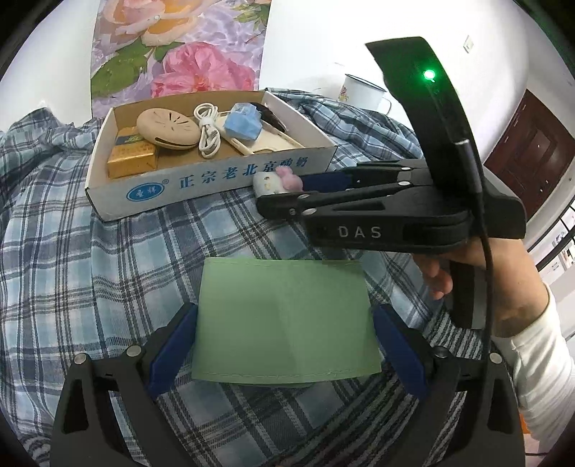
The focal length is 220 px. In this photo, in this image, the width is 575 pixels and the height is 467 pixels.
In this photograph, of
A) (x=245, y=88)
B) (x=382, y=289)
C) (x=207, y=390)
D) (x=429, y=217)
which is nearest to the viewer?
(x=429, y=217)

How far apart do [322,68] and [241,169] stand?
0.45 meters

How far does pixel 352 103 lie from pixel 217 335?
19.66 inches

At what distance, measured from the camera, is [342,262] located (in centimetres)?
13.1

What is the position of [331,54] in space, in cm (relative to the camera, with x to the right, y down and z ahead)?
(10.6, -45.0, 38.1)

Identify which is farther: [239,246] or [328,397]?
[239,246]

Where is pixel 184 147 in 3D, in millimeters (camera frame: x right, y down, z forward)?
(-107, -98, 198)

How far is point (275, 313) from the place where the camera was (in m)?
0.11

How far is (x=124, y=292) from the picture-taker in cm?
11.5

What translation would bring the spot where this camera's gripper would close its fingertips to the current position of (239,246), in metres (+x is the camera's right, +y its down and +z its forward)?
(-0.035, -0.031, 0.029)

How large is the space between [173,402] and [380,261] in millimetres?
185

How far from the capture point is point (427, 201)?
8.3 centimetres

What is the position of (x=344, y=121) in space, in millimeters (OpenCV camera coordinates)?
(98, -209, 332)

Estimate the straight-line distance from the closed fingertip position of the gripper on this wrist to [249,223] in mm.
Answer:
73

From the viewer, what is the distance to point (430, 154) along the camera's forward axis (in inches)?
3.04

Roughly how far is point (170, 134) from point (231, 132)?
0.07 m

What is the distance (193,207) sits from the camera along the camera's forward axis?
172 millimetres

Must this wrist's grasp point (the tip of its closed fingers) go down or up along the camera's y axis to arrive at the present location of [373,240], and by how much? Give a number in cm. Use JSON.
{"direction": "up", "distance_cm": 3.6}

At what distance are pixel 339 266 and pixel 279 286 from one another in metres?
0.04

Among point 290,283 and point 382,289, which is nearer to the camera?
point 290,283

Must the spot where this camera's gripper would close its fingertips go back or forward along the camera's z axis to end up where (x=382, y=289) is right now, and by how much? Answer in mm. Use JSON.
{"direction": "forward", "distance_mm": 28}

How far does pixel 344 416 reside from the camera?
0.322 feet

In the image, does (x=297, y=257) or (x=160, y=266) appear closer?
(x=160, y=266)

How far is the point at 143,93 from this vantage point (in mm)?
230

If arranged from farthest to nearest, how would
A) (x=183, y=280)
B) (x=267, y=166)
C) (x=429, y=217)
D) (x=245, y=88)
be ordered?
1. (x=245, y=88)
2. (x=267, y=166)
3. (x=183, y=280)
4. (x=429, y=217)

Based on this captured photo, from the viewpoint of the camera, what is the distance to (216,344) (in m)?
0.09

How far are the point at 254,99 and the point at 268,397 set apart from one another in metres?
0.36
